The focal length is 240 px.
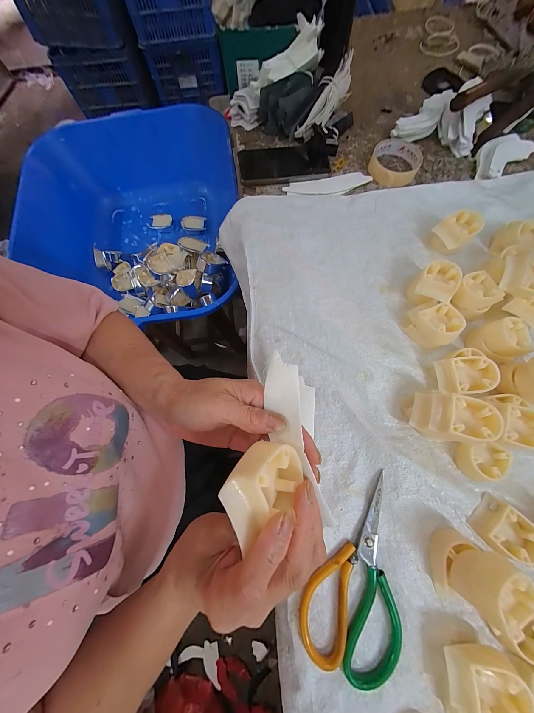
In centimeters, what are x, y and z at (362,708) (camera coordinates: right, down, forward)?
(9.4, 34.4, 23.2)

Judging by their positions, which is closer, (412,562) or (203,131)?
(412,562)

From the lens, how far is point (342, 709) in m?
0.231

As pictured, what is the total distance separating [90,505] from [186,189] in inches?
32.77

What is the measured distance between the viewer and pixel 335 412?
0.314m

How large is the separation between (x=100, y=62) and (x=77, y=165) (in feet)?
3.539

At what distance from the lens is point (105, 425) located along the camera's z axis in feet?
0.660

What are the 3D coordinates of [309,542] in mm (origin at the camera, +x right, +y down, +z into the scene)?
(26, 114, 145)

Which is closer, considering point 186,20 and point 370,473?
point 370,473

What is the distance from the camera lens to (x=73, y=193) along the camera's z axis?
0.652 meters

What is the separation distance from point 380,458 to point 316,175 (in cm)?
47.3

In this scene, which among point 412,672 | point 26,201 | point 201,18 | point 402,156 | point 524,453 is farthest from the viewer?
point 201,18

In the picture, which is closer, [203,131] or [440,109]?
[440,109]

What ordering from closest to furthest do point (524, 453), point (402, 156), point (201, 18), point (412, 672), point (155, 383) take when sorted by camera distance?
1. point (155, 383)
2. point (412, 672)
3. point (524, 453)
4. point (402, 156)
5. point (201, 18)

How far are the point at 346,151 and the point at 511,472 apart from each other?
22.91 inches

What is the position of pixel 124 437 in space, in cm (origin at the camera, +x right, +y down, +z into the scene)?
(-13.4, 7.6, 22.3)

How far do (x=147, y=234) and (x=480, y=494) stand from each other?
0.913 m

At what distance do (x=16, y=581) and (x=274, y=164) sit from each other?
2.147 ft

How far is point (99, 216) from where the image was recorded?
0.701m

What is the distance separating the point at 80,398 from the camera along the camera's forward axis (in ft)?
0.621

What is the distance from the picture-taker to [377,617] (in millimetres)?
253

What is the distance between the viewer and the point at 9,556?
0.145m

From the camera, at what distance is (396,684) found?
0.776 feet
